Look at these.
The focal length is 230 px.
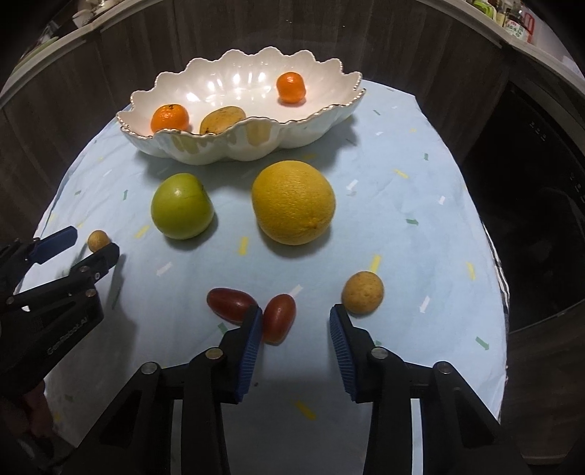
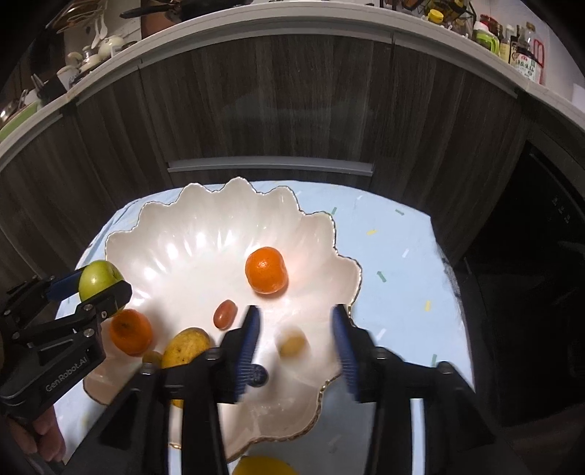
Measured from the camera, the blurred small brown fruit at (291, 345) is 185 mm away.
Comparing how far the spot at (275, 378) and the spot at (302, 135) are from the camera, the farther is the spot at (302, 135).
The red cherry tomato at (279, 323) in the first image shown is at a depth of 125 mm.
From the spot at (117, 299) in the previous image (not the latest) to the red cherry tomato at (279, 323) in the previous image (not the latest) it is 129 mm.
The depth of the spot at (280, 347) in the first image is 129 mm.
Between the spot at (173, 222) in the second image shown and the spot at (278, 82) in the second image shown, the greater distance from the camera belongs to the spot at (278, 82) in the second image shown.
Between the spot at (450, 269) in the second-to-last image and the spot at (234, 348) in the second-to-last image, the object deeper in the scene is the spot at (450, 269) in the second-to-last image.
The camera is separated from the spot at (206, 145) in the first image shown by 146 mm.
